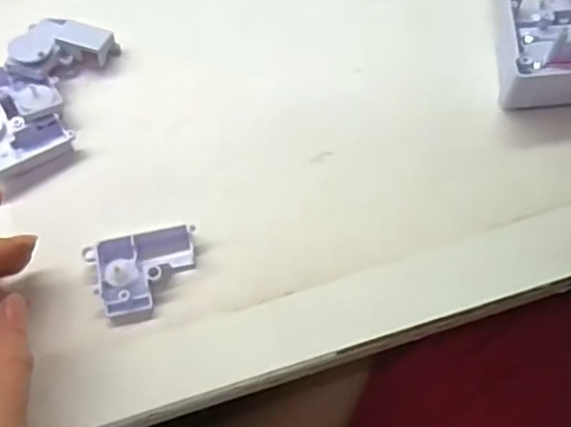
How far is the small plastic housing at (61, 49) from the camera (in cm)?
33.9
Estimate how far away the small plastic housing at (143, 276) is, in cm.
29.3
